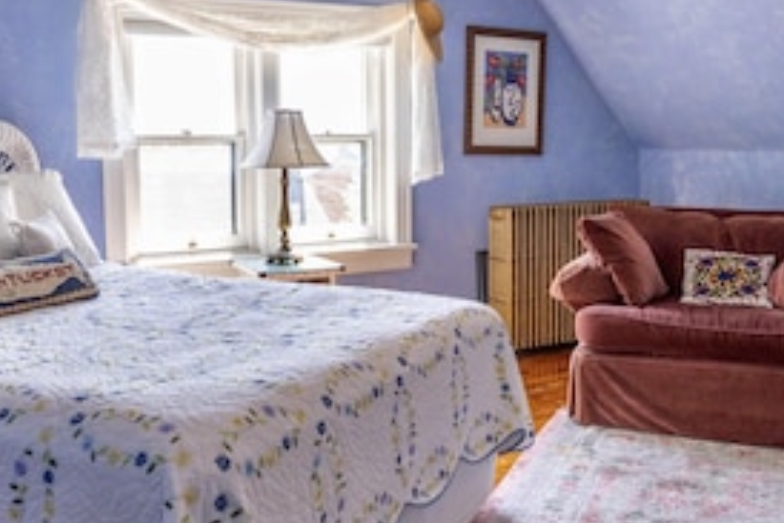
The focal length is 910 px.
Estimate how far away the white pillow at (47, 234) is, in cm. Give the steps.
Opposite edges: (14, 235), (67, 235)
Physical size ≈ 17.4 cm
Size in pixels = 67 - 14 = 53 px
Distance from the camera = focal length · physical size / size in pixels = 910 · 17.4 / 53 = 298.8 cm
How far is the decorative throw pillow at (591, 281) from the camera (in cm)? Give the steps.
Opposite edges: (550, 297), (621, 297)
Physical size ≈ 29.9 cm
Size in pixels = 621 - 550 = 71 px
Distance from the camera = focal length · physical size / size in pixels = 910 · 29.9 / 71 = 383.2 cm
